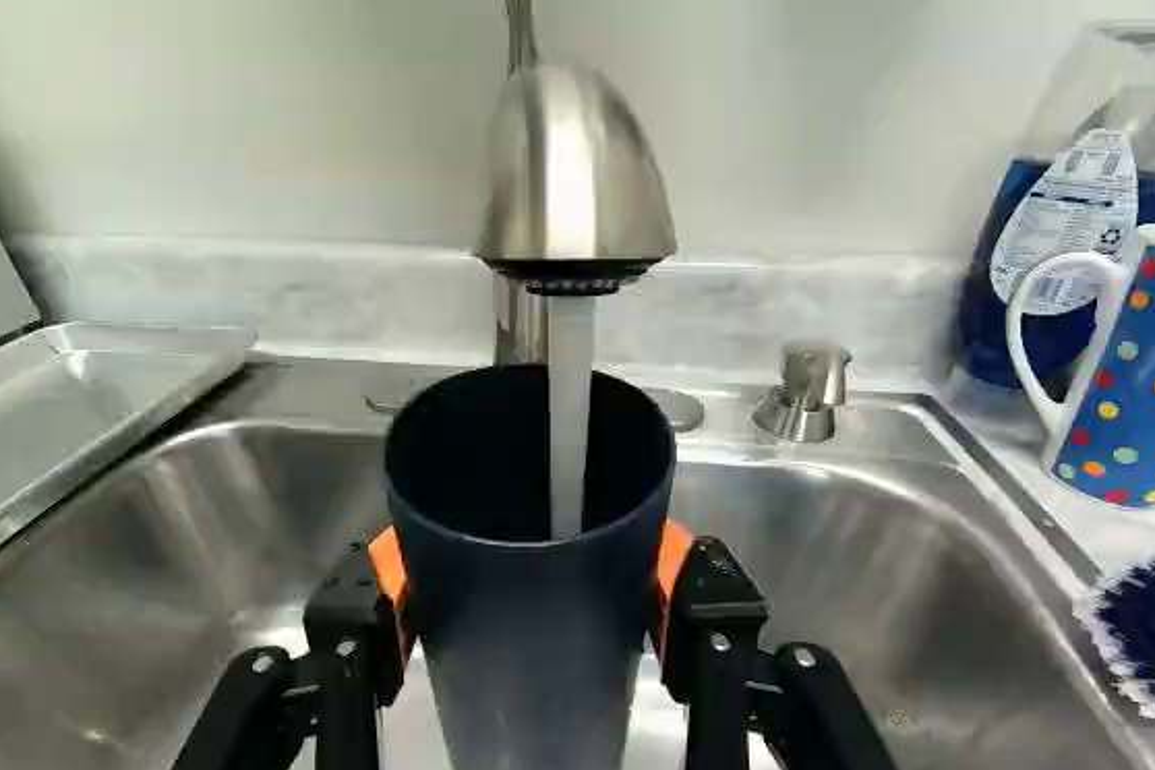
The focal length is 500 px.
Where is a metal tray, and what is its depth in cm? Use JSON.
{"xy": [46, 425], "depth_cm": 36.3}
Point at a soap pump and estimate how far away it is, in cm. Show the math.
Position in the image: (804, 390)
Edge pixels: (787, 439), (822, 340)
Size in pixels = √((822 - 787)² + (439 - 340)²) = 105 px
Real size ≈ 7.0 cm
Depth = focal length · real size / size in pixels = 500 · 7.0 / 105 = 33.3 cm
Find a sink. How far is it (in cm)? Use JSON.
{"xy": [922, 659], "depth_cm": 28.8}
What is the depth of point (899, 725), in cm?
30.6
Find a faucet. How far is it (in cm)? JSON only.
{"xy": [574, 164], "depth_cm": 11.6}
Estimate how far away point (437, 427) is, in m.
0.145
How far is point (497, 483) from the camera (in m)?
0.165
